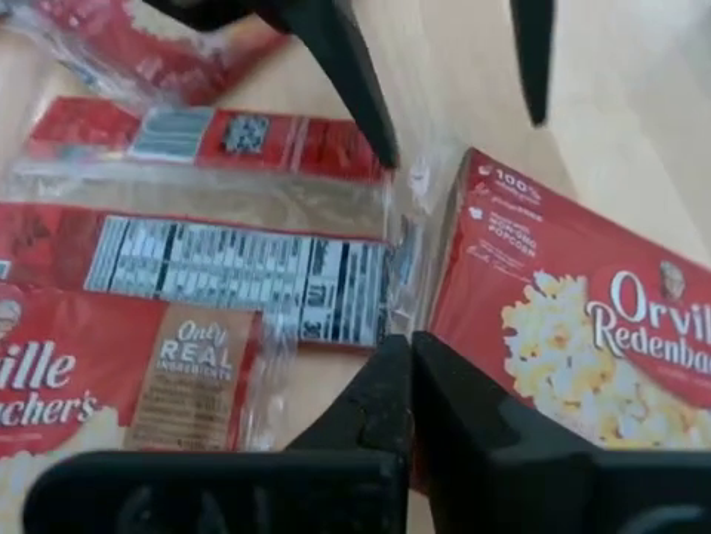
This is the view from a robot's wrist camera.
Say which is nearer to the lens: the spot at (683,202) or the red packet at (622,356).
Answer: red packet at (622,356)
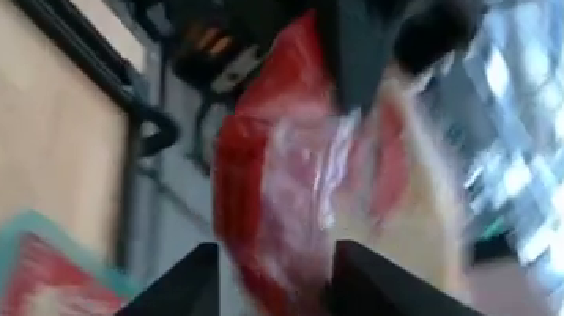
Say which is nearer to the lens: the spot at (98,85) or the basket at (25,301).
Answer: basket at (25,301)
